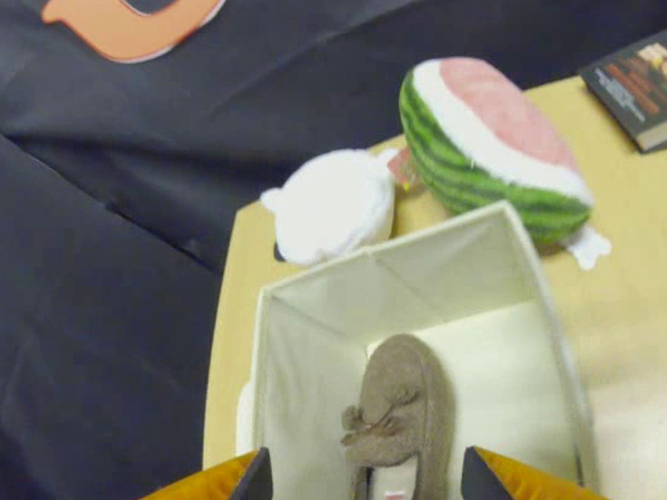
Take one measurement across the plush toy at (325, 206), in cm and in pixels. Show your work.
True size ~ 14.6 cm
Opposite edges: (275, 224), (394, 183)
Size in pixels = sqrt((394 - 275)**2 + (224 - 183)**2) = 126 px
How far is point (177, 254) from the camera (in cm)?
89.9
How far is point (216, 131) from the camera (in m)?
0.641
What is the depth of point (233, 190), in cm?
77.9
